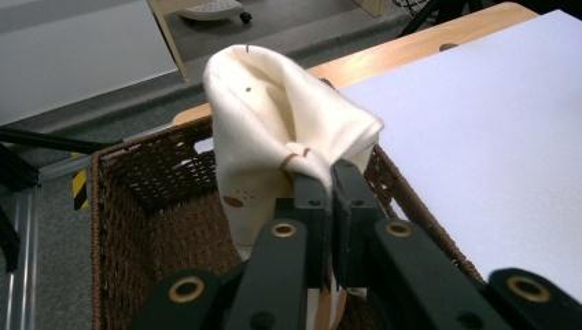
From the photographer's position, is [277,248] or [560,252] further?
[560,252]

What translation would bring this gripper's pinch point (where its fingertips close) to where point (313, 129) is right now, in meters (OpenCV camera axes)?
(-0.001, -0.021, 0.002)

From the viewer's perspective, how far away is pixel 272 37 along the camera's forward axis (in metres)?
1.663

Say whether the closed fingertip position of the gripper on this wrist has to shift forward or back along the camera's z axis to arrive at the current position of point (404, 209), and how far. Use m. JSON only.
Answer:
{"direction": "forward", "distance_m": 0.155}

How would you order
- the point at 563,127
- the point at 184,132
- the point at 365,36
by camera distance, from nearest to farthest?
the point at 184,132
the point at 563,127
the point at 365,36

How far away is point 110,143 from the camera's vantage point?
124.6cm

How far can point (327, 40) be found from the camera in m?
1.623

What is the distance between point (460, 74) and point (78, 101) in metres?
1.486

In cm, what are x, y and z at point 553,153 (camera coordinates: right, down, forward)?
(36.6, -1.7, 41.2)

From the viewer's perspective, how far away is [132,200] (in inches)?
13.47

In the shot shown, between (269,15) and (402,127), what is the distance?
161.6 centimetres

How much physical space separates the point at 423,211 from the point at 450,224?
0.147 metres

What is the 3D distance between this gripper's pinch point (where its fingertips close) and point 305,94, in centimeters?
3.6

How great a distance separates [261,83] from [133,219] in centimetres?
27.5

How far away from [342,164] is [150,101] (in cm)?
146.4

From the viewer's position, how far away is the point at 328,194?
9.3 centimetres

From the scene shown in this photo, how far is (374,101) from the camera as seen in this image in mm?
489

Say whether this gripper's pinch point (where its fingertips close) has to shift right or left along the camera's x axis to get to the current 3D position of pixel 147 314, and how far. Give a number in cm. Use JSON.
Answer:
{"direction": "left", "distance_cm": 3.4}

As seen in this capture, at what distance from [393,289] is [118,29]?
4.761 ft

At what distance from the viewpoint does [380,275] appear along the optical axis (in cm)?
6.9

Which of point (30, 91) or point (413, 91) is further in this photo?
point (30, 91)

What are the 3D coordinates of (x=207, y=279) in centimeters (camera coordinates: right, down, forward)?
(-1.7, 2.3, 6.0)

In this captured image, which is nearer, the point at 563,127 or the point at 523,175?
the point at 523,175

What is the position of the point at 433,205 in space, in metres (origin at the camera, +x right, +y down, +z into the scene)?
(0.179, 0.051, 0.376)

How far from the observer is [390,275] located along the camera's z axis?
0.062 metres

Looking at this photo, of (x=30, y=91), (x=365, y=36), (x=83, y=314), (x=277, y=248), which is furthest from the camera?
(x=365, y=36)

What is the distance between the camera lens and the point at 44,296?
927 millimetres
